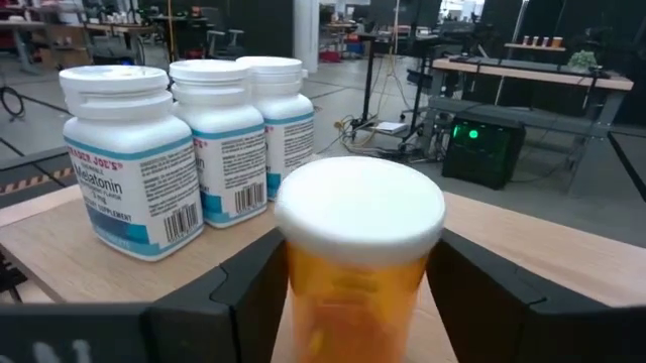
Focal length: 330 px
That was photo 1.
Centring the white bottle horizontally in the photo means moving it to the right.
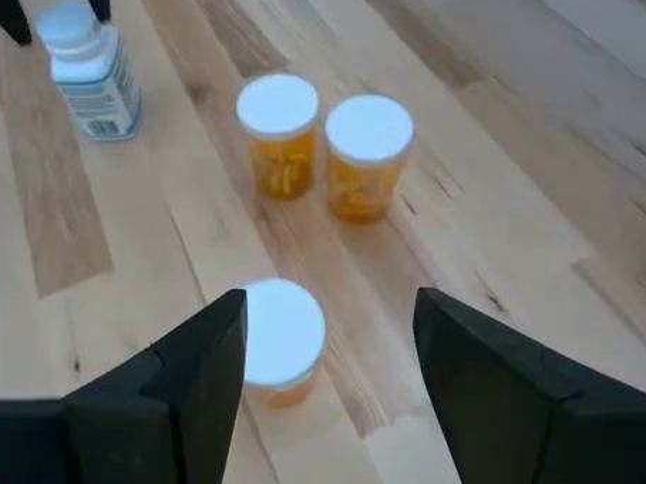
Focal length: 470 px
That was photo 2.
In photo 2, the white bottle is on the left.
